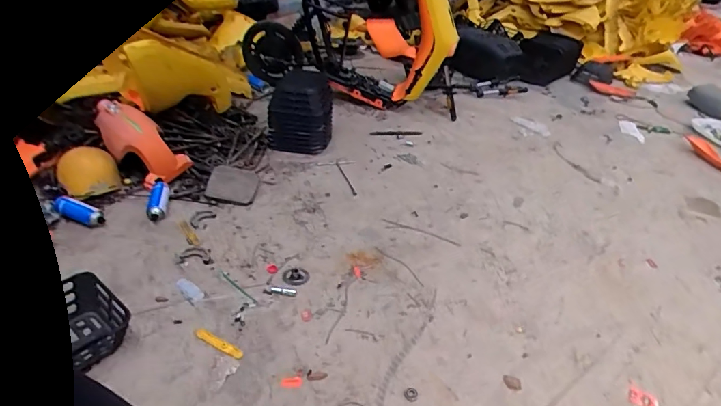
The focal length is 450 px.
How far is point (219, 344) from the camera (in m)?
1.23
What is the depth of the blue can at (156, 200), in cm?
165.7
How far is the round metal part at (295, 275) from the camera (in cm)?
147.6
